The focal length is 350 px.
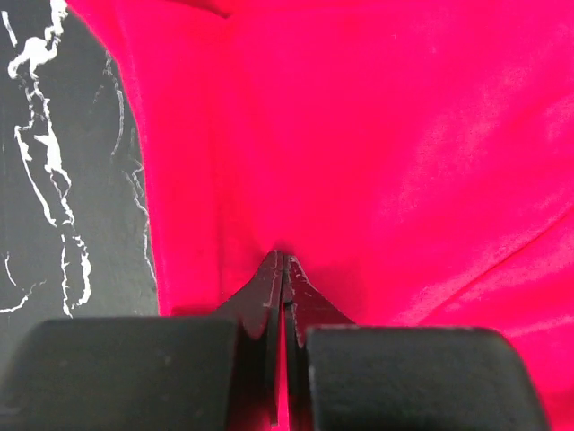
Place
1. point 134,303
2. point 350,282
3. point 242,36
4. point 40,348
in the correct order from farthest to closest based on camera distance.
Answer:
point 134,303 > point 350,282 > point 242,36 > point 40,348

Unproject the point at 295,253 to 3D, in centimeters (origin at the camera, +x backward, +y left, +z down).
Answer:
(-14.2, -0.3, 1.4)

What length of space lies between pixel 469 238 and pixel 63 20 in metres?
0.178

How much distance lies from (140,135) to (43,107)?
1.88 inches

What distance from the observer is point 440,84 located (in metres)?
0.123

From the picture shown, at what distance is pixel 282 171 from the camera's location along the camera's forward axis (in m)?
0.134

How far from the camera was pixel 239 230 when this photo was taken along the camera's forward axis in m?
0.142

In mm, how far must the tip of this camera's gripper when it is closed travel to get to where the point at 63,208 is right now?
102

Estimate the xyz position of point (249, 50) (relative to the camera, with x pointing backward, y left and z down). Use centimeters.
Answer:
(-12.4, 1.4, -6.0)

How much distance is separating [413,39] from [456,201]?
0.060 m

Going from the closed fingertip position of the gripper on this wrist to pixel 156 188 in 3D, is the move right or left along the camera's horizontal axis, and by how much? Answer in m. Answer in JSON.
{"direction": "left", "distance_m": 0.050}

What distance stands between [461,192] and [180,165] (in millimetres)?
107

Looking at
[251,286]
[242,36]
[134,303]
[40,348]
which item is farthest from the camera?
[134,303]

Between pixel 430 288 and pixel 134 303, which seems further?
pixel 134 303

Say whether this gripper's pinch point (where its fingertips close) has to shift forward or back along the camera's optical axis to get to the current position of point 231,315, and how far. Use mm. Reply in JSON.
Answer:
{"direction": "back", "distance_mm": 67}

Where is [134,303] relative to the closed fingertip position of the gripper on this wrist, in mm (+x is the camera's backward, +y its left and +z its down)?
(-17, 72, 21)

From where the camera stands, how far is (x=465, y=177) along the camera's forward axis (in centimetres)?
13.0

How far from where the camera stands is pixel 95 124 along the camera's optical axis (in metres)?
0.143

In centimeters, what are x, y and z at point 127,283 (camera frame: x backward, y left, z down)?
(-16.4, 7.6, 3.0)

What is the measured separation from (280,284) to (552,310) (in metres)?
0.116

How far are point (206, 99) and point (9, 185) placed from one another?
0.333ft

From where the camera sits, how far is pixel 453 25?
0.390 feet

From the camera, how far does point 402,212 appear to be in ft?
0.441

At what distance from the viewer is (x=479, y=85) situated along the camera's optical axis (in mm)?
122

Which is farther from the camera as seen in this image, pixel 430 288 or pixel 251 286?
pixel 430 288

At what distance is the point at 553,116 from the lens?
0.124 meters
